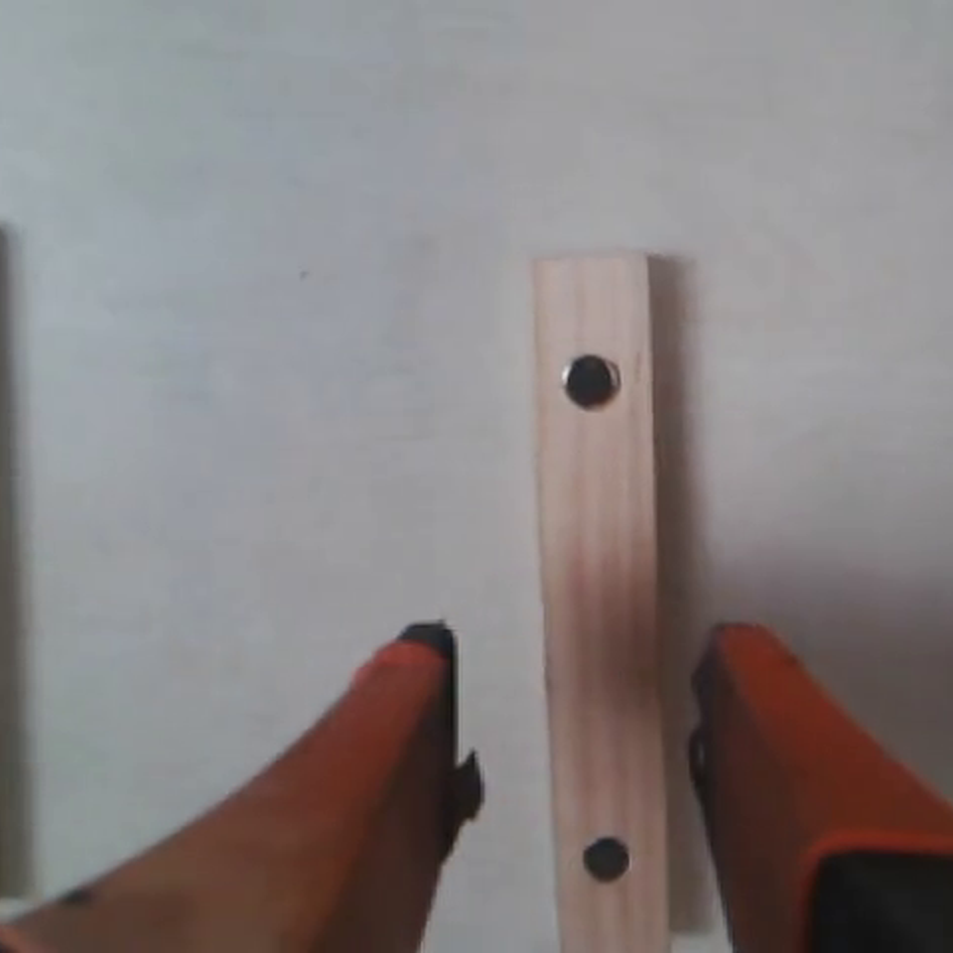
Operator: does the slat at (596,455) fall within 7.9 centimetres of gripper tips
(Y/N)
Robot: Y
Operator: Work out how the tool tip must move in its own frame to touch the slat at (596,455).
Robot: 0.2 centimetres right / 2.0 centimetres up / 3.0 centimetres forward
